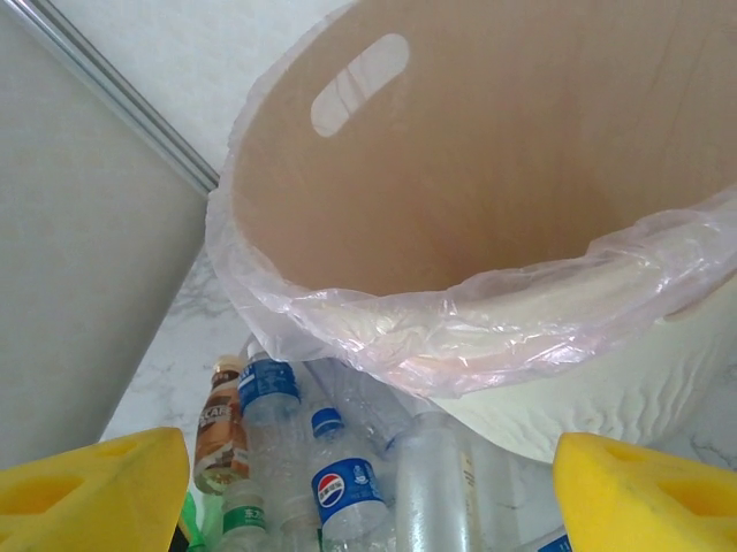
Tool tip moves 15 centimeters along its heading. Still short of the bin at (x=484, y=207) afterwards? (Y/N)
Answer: Y
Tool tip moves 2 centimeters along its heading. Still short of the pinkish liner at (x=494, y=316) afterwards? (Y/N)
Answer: Y
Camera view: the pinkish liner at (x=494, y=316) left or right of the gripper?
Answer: right
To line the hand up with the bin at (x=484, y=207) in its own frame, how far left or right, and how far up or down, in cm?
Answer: 10.1 centimeters right, 4.0 centimeters down
